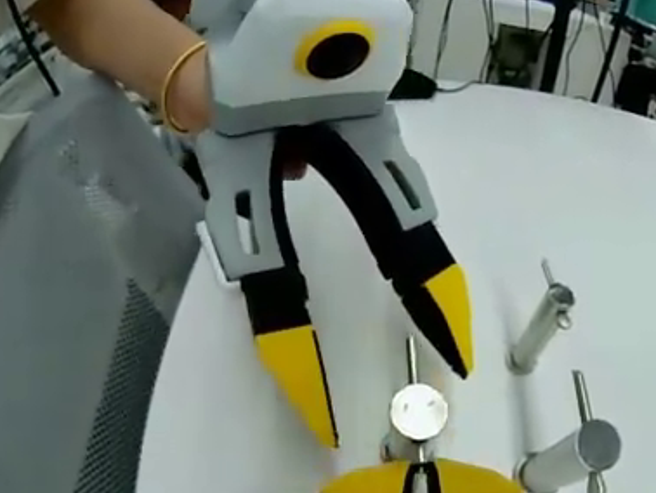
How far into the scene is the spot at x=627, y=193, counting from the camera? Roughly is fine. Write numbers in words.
Twenty-seven centimetres
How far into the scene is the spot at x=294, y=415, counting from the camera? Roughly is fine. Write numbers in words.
Seventeen centimetres
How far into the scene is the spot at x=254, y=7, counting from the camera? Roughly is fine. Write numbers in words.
Ten centimetres
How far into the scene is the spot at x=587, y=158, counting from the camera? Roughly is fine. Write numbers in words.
Thirty-one centimetres
